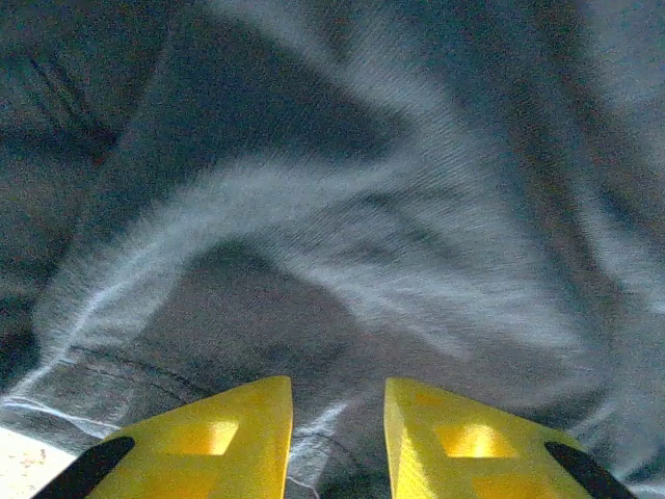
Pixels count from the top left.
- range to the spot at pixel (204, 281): 119 millimetres
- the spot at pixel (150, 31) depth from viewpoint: 94 millimetres
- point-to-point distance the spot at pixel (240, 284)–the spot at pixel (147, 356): 39 millimetres
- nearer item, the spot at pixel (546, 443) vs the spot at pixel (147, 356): The spot at pixel (546, 443)
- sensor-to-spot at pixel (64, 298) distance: 114 millimetres
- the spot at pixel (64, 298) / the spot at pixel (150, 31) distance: 76 millimetres
